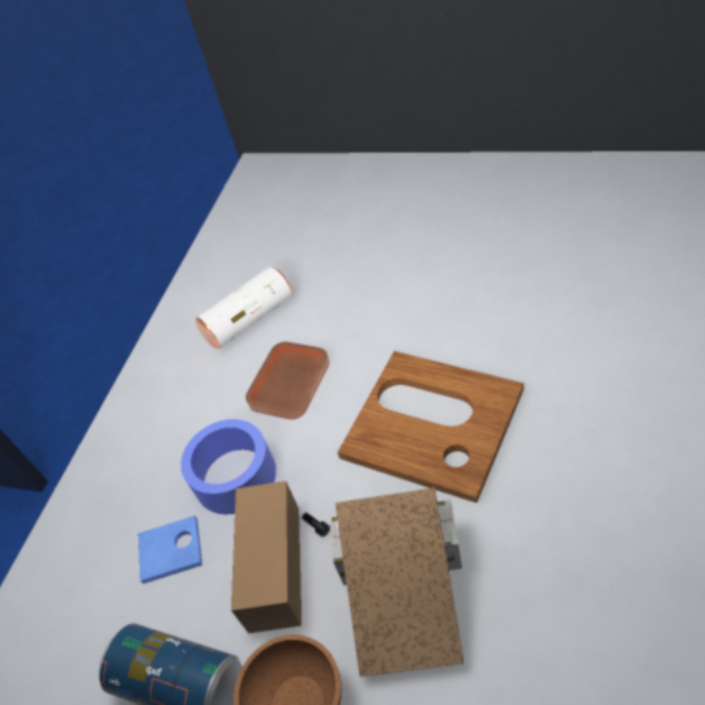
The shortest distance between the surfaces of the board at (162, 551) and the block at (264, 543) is 54 mm.
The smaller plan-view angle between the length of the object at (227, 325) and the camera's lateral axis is 41°.
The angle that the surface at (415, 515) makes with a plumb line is 58°.
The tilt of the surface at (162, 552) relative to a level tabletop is 0°.
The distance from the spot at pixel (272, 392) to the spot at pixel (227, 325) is 117 mm.
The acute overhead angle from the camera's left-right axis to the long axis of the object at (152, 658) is 20°.
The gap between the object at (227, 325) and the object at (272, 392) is 55 mm.
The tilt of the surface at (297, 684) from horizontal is 1°.
